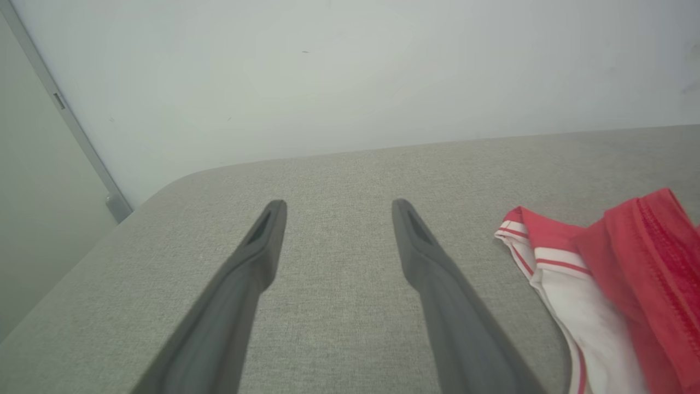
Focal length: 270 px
deeper of the spot at pixel (133, 64) and the spot at pixel (498, 310): The spot at pixel (133, 64).
dist the spot at pixel (344, 193) to the spot at pixel (498, 310): 210mm.
farthest of the spot at pixel (144, 214) and the spot at pixel (178, 91): The spot at pixel (178, 91).
farther from camera (the spot at pixel (497, 117) vs the spot at pixel (344, 193)): The spot at pixel (497, 117).
the spot at pixel (99, 338) z distance from camera: 216mm.
the spot at pixel (497, 117) → the spot at pixel (133, 64) length: 836mm.
